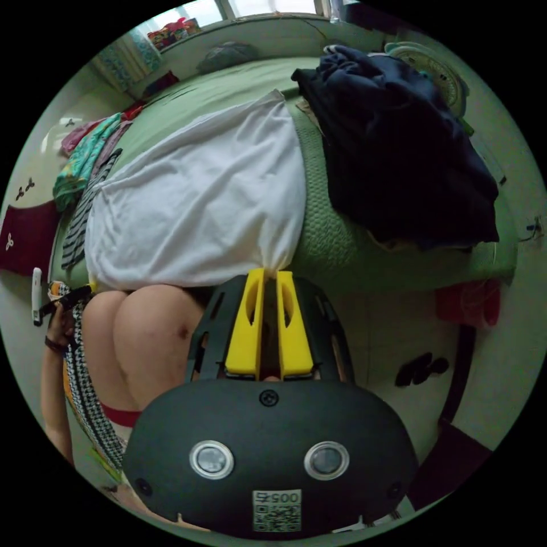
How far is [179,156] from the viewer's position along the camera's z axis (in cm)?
23.5

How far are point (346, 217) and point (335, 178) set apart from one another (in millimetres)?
50

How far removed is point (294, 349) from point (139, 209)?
1.184ft

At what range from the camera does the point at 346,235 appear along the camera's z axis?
17.8 cm

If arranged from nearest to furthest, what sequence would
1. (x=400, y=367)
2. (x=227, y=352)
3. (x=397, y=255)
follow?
(x=227, y=352) → (x=397, y=255) → (x=400, y=367)

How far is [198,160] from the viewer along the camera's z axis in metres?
0.227

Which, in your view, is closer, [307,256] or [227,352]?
[227,352]

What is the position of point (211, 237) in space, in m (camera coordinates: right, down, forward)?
(-0.084, -0.051, 0.194)

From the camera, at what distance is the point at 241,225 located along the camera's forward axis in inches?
7.14

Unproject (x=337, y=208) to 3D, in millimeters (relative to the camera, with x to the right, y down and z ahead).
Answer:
(75, -82, 175)

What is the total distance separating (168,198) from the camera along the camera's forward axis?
0.220 m

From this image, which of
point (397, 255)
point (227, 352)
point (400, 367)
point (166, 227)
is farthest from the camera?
point (400, 367)

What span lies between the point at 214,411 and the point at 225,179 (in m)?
0.255

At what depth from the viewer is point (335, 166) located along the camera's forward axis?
156mm

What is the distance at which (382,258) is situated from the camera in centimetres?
17.8

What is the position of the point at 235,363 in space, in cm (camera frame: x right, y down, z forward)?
(-1.7, 3.6, 6.1)

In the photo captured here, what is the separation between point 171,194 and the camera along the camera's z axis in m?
0.221

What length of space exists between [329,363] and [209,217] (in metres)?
0.211

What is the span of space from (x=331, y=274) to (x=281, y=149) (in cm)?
18.7

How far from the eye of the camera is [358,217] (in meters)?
0.148

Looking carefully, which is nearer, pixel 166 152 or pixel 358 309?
pixel 166 152

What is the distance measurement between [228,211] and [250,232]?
0.047 m

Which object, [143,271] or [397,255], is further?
[143,271]
